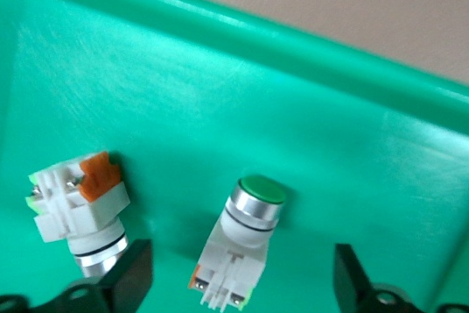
the green tray at pixel (410, 166) axial distance ahead of gripper: 2 centimeters.
the green tray at pixel (410, 166) sideways distance from gripper: 9 centimeters right.
sideways move to the green cap at pixel (262, 188): 1 centimeter right.
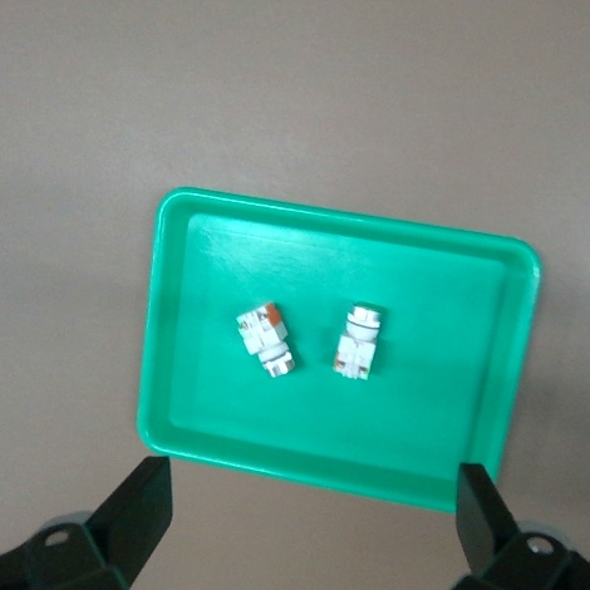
the green tray at pixel (389, 436) axial distance ahead of gripper: 29 centimeters.
the green tray at pixel (389, 436) sideways distance from gripper: 5 centimeters right.
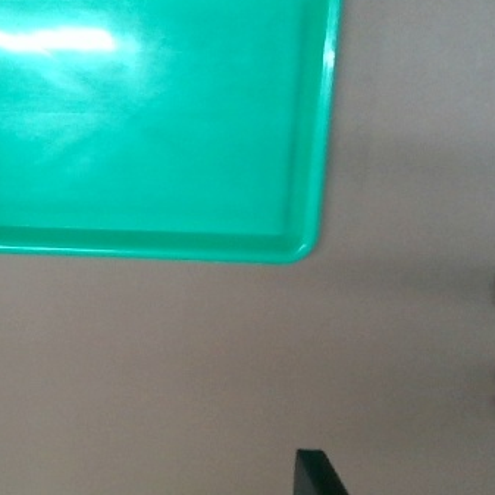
the green tray at pixel (134, 99) axial distance ahead of gripper: 35 centimeters.
